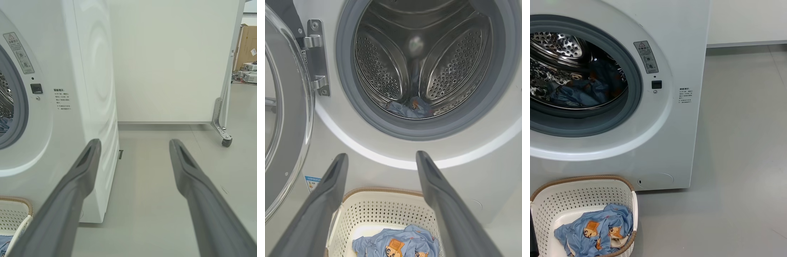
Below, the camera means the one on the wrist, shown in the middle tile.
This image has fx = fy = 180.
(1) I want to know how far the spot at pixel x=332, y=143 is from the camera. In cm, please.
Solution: approximately 42.4 cm
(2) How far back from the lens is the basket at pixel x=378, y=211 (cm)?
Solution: approximately 51.8 cm
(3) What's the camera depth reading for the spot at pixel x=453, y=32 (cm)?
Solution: approximately 60.6 cm
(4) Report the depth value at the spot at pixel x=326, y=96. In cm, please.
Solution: approximately 38.7 cm
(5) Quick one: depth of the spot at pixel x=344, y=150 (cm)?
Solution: approximately 43.1 cm
